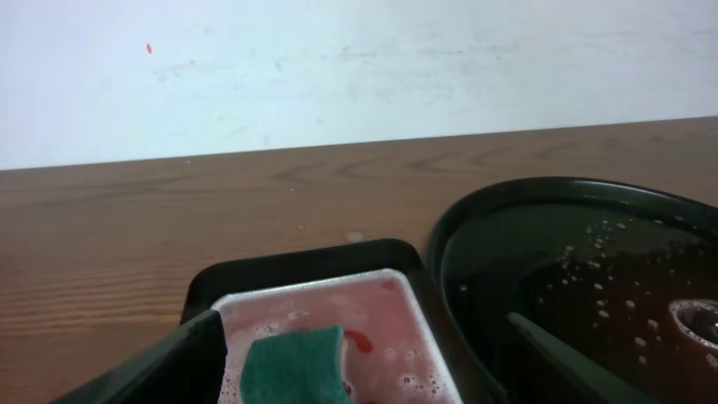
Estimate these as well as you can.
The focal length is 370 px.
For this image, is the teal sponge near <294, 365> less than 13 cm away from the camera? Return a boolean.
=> False
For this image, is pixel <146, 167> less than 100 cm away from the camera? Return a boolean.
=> True
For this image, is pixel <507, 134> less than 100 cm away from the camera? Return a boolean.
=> True
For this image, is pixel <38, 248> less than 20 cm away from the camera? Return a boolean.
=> False
